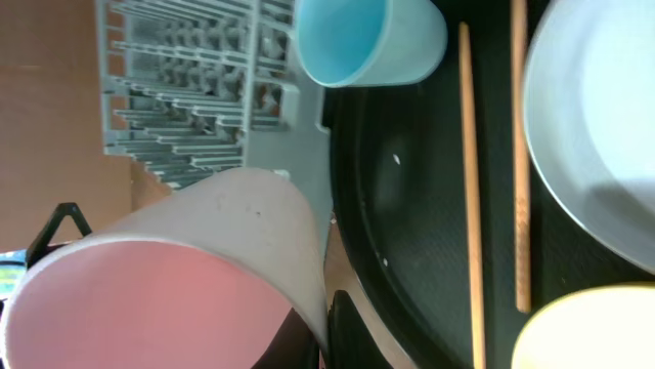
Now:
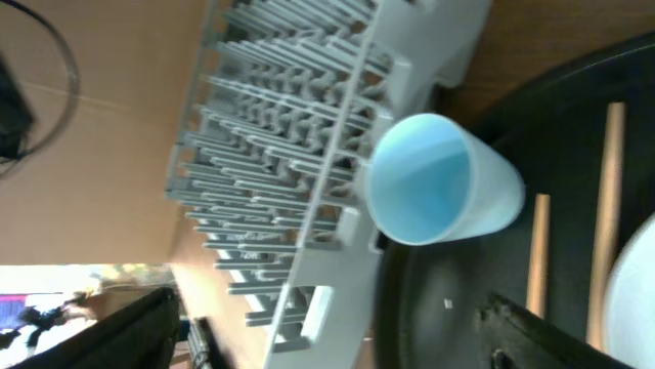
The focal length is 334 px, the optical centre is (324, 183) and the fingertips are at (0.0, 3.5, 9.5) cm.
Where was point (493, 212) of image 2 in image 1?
[416, 50]
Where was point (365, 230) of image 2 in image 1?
[309, 109]
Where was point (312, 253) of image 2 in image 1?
[259, 135]
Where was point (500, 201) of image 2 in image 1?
[421, 35]
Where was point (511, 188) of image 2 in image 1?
[430, 19]
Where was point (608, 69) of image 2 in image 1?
out of view
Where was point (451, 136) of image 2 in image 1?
out of view
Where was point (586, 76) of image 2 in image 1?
out of view
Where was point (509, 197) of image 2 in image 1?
[430, 31]
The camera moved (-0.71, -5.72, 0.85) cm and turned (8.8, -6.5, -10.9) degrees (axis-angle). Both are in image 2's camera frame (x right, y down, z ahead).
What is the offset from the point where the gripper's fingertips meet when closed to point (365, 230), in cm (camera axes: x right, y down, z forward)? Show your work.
In image 1: (309, 109)
Lens distortion: small
With the camera's turn undone = (309, 109) rotated by (-8.8, 6.5, 10.9) degrees = (356, 163)
Disparity in y = 163 - 230 = -67 px
Pixels from centre = 163 - 183 = -20 px
Depth = (focal length * move down - pixels from centre * move ahead) / disparity = (334 * (-5.72) - (-20) * 0.85) / (-67) = (-1910.48 - (-17)) / (-67) = -1893.48 / (-67) = 28.3 cm
Right of the camera = (x - centre x) * depth / focal length = (365 - 324) * 28.3 / 334 = 3.5 cm
Down from the camera = (y - centre y) * depth / focal length = (230 - 183) * 28.3 / 334 = 4.0 cm
From the fingertips = (right, down, depth) - fingertips = (3.5, 4.0, 28.3) - (0.0, 3.5, 9.5) = (3.5, 0.5, 18.8) cm
Would the fingertips close on that exact spot? no
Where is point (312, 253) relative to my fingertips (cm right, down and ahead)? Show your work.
In image 1: (259, 135)
Lens distortion: small
With the camera's turn undone = (259, 135) rotated by (-8.8, 6.5, 10.9) degrees = (303, 179)
Disparity in y = 179 - 253 = -74 px
Pixels from centre = 179 - 183 = -4 px
Depth = (focal length * move down - pixels from centre * move ahead) / disparity = (334 * (-5.72) - (-4) * 0.85) / (-74) = (-1910.48 - (-3.4)) / (-74) = -1907.08 / (-74) = 25.8 cm
Right of the camera = (x - centre x) * depth / focal length = (312 - 324) * 25.8 / 334 = -0.9 cm
Down from the camera = (y - centre y) * depth / focal length = (253 - 183) * 25.8 / 334 = 5.4 cm
From the fingertips = (right, down, depth) - fingertips = (-0.9, 5.4, 25.8) - (0.0, 3.5, 9.5) = (-0.9, 1.9, 16.3) cm
Would the fingertips close on that exact spot? no
